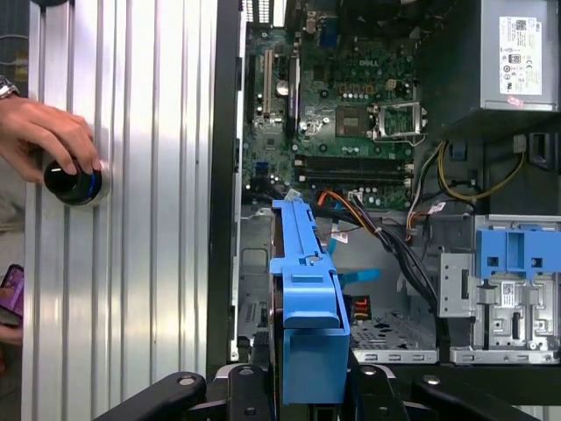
### Give me the range from the camera to the surface at column 114, row 111. I need it in centimetres. Answer in JSON.
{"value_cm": 48.8}

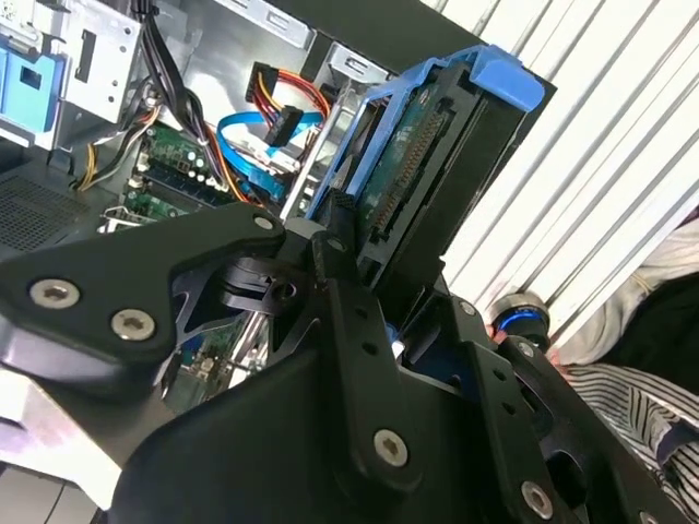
### Give me the range from the camera to the surface at column 145, row 280. I need it in centimetres. Answer in JSON.
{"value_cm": 7.6}

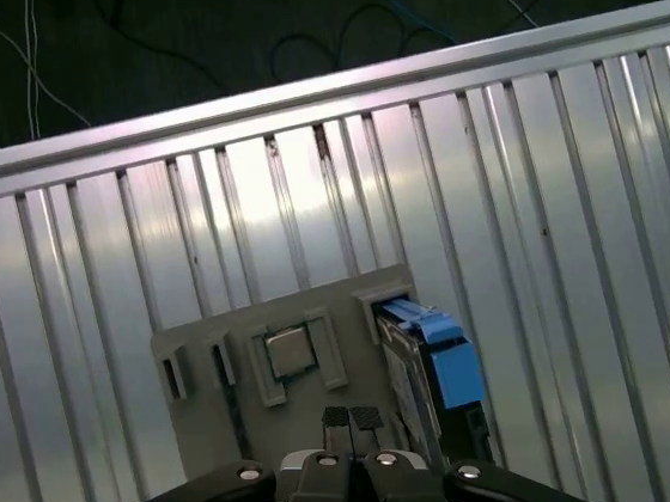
### Give me the range from the camera to the surface at column 608, row 4. I need it in centimetres. Answer in JSON.
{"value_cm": 130.8}

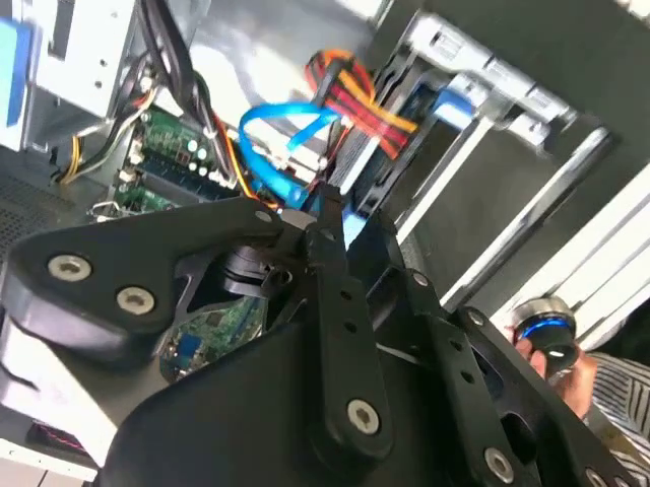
### Give me the range from the camera to the surface at column 76, row 72. I need it in centimetres. Answer in JSON.
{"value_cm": 17.0}

